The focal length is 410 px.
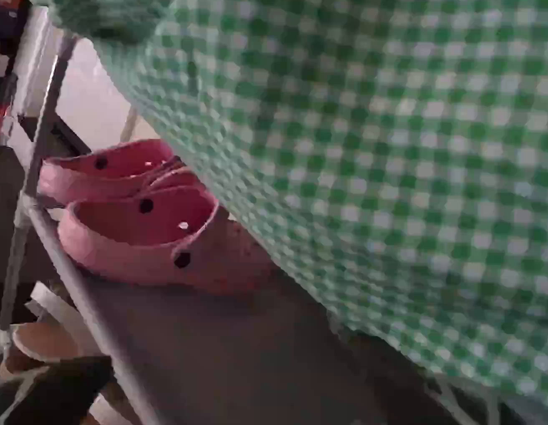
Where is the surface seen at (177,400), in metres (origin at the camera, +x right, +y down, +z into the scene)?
(-0.056, 0.110, 0.224)

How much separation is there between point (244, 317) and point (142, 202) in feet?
0.498

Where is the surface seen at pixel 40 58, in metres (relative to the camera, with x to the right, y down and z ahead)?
(-0.854, -0.586, 1.415)

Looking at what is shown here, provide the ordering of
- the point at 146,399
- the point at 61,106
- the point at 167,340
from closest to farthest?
the point at 146,399 → the point at 167,340 → the point at 61,106

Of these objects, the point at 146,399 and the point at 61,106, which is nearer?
the point at 146,399

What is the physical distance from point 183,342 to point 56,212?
8.80 inches

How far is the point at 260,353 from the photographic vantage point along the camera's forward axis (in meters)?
0.315

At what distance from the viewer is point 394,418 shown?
9.4cm

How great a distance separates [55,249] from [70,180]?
0.250 feet

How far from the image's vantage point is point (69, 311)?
35.2cm

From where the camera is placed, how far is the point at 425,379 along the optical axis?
88mm

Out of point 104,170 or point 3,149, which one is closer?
point 104,170

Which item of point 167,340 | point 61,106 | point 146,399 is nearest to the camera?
point 146,399

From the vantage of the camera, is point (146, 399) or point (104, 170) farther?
point (104, 170)

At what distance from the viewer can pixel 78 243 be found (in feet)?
0.992

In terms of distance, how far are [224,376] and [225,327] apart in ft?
0.203

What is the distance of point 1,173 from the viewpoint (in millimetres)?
1283

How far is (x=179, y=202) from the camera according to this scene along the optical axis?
0.408m

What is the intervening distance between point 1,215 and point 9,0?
1063mm

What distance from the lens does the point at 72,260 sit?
30.7cm

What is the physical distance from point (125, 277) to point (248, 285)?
139 mm

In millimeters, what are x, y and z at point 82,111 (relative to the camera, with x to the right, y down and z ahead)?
(-612, -338, 1269)

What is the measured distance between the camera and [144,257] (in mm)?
320
